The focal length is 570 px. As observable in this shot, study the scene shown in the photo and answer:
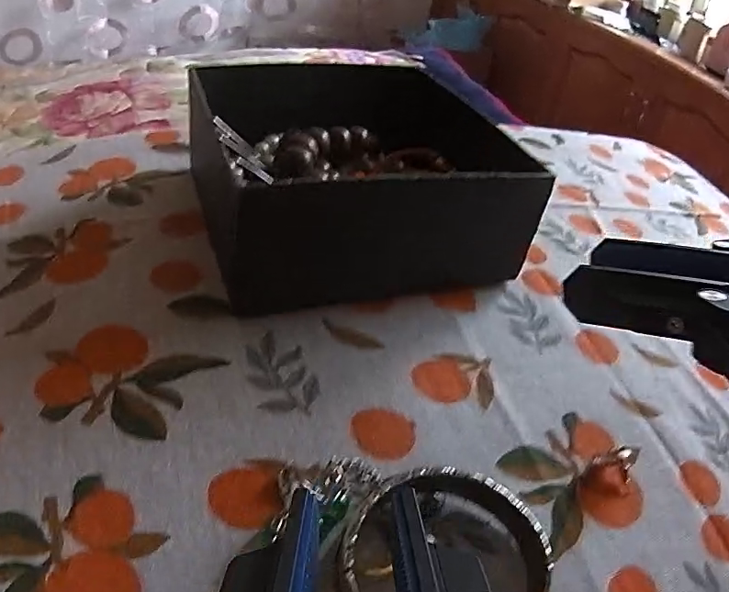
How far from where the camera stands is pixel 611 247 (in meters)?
0.173

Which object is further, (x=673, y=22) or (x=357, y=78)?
(x=673, y=22)

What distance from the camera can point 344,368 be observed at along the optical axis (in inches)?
7.67

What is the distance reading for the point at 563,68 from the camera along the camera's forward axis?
1610 mm

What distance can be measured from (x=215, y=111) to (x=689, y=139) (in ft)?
4.569

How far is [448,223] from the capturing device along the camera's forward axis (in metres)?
0.210

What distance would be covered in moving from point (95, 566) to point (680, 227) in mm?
380

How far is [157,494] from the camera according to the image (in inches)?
5.75

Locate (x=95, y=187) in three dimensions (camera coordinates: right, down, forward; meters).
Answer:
(-0.137, -0.059, 0.263)

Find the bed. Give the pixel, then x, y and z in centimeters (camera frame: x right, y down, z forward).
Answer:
(173, 383), at (-6.3, 2.8, 17.8)

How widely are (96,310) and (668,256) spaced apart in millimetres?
204

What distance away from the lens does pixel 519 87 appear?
180.7 centimetres

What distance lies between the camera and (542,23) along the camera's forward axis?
1645mm

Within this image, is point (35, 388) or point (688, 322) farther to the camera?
point (35, 388)

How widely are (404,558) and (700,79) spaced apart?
4.979 feet

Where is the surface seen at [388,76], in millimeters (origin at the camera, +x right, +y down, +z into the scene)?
(13, -120, 291)

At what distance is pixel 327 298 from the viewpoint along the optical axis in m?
0.214
